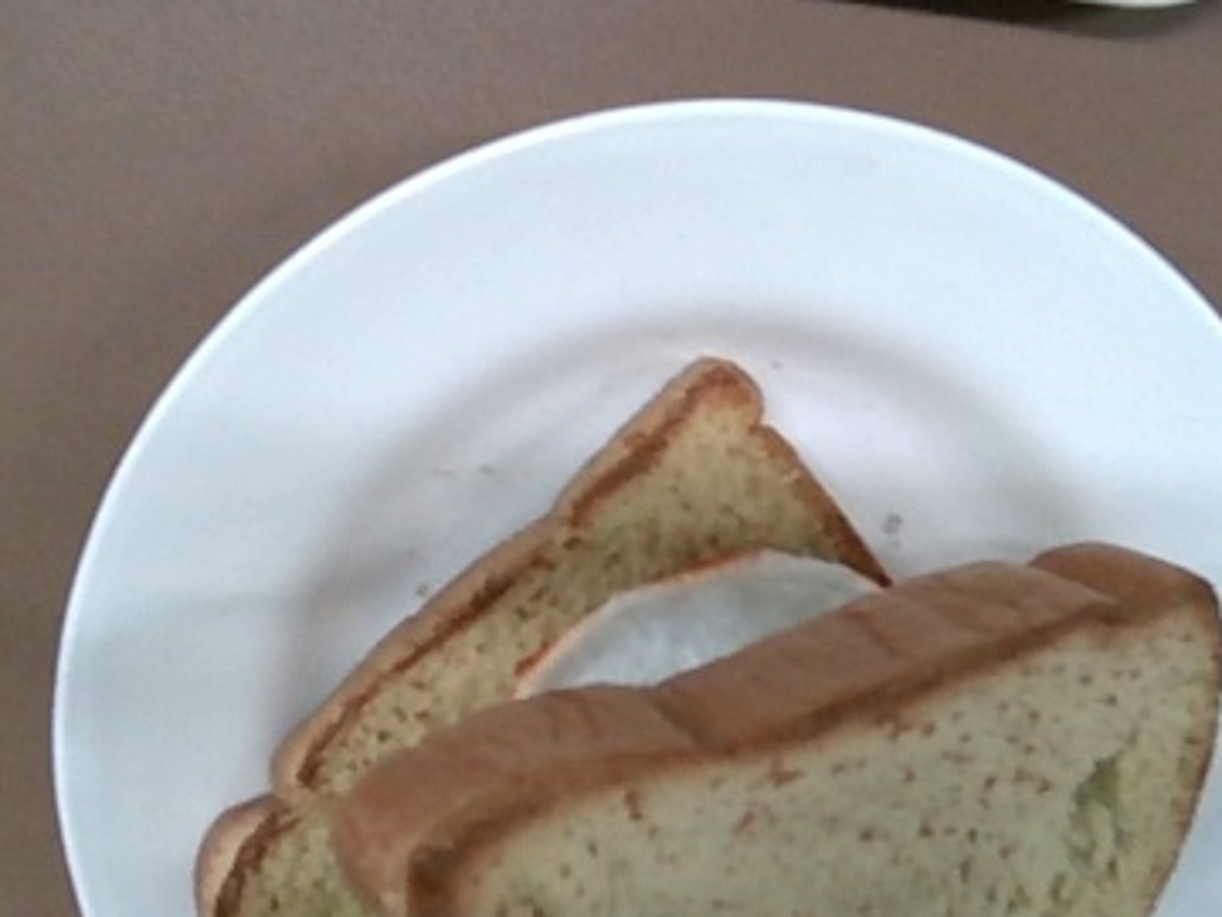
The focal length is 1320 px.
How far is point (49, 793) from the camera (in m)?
0.254
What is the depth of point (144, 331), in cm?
23.3
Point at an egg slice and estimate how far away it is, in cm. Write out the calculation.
Position in the image: (670, 626)
Edge pixels: (522, 676), (847, 568)
Span in pixels = sqrt((847 - 522)**2 + (676 - 568)**2) = 342 px
Actual span ~ 5.9 cm
Distance from the camera = focal length * actual span / span in pixels = 1320 * 5.9 / 342 = 22.8 cm
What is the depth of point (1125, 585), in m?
0.196
